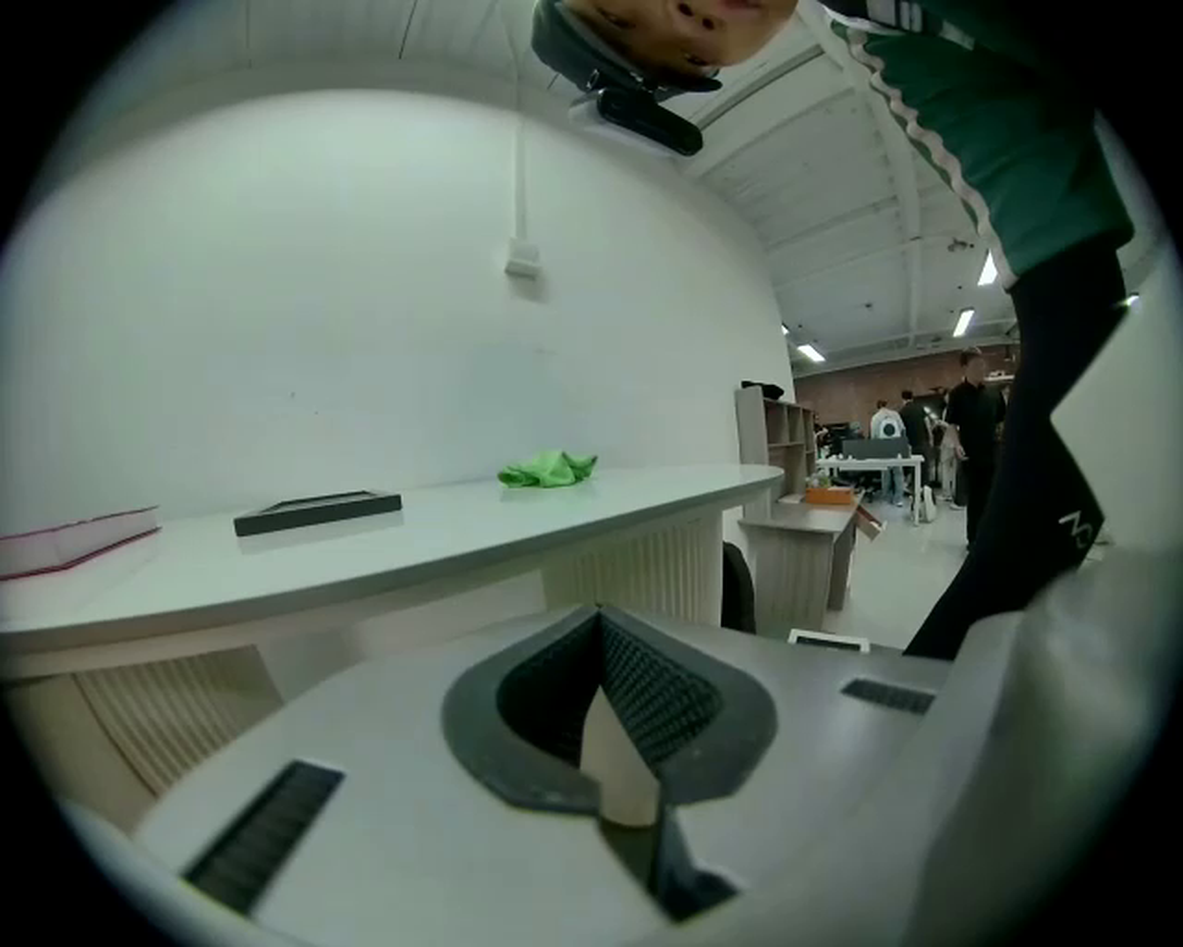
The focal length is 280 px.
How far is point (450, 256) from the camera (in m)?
0.535
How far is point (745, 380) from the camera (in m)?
1.233
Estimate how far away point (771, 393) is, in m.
1.122
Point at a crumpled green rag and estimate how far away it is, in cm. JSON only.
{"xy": [548, 468], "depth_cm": 35.1}
